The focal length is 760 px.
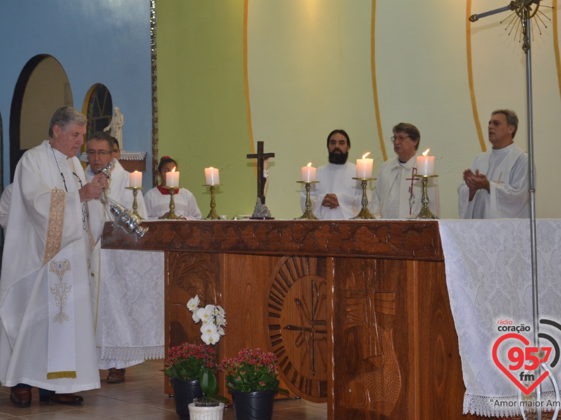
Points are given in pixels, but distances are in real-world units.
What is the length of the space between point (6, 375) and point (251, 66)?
426cm

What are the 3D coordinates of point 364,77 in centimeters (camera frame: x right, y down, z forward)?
(72, -114, 654)

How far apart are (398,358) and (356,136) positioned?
3.30 meters

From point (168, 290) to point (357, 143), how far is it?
2.47m

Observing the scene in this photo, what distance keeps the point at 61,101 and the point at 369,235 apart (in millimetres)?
11308

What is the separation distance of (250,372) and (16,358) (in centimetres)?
161

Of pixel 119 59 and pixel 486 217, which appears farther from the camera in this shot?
pixel 119 59

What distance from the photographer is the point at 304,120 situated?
717 centimetres

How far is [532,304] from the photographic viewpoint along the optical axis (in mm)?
3451

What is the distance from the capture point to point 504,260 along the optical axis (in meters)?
3.46

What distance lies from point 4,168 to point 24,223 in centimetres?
797

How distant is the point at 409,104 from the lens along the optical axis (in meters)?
6.15

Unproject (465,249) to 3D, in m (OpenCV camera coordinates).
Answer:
(0.81, 0.17, 3.35)

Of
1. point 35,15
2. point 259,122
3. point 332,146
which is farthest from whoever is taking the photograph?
point 35,15

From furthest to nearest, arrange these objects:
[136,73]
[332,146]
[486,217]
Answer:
[136,73], [332,146], [486,217]

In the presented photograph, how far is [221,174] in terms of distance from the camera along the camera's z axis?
851cm

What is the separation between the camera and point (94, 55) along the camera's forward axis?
1025 cm

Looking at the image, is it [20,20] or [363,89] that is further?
[20,20]

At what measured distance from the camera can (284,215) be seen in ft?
24.7

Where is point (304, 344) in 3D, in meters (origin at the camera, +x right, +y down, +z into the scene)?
(0.14, 0.79, 4.43)

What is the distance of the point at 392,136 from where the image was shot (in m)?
6.32

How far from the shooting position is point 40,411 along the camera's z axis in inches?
179
